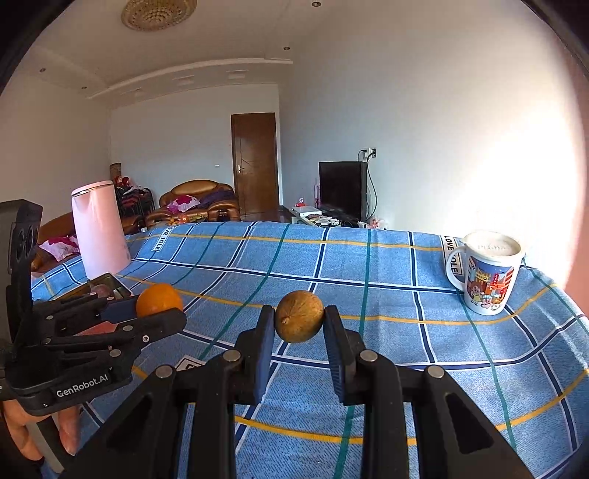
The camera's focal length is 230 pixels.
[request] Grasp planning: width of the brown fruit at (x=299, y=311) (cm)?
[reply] It's about 2.4 cm across.
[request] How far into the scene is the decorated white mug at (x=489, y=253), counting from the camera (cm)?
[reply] Somewhere near 20.9 cm.
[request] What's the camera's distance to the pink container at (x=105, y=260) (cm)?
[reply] 37.8 cm, roughly.
